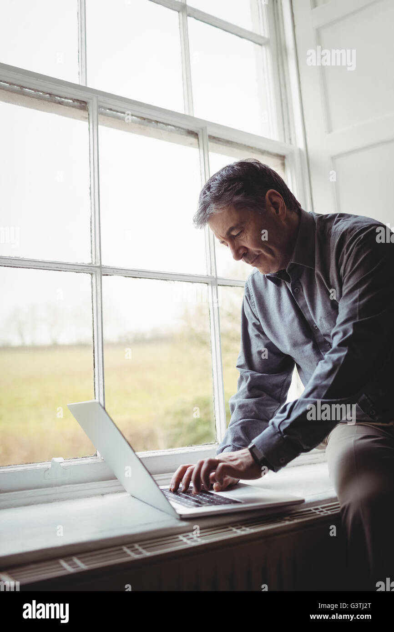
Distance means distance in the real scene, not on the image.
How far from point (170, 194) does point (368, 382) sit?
3.64ft

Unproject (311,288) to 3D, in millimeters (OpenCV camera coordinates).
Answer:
(348, -84, 1505)

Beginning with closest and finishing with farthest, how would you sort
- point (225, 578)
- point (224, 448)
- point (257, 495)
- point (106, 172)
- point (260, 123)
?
point (225, 578), point (257, 495), point (224, 448), point (106, 172), point (260, 123)

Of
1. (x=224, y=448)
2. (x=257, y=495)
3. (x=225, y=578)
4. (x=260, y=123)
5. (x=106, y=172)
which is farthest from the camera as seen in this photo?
(x=260, y=123)

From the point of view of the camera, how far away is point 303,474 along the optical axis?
5.69ft

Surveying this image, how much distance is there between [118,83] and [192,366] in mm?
1126

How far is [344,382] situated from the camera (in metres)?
1.16

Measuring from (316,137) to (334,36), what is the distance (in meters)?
0.42

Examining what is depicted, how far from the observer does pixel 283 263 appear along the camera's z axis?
157 cm

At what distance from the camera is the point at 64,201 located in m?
1.66

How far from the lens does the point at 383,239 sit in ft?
4.33

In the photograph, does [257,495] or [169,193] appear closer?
[257,495]

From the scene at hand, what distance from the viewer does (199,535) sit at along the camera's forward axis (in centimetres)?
101

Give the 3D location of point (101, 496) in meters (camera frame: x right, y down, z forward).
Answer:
(-0.29, 0.54, 1.48)

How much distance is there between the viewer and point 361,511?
44.2 inches

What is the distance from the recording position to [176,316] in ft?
6.15

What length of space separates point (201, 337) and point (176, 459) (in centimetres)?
49

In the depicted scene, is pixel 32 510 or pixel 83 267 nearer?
pixel 32 510

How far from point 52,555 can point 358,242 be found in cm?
103

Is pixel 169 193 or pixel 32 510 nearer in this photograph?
pixel 32 510

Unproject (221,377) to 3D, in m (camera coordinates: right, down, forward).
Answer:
(0.09, 0.23, 1.88)

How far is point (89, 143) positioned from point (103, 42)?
448 millimetres

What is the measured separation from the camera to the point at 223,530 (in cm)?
104
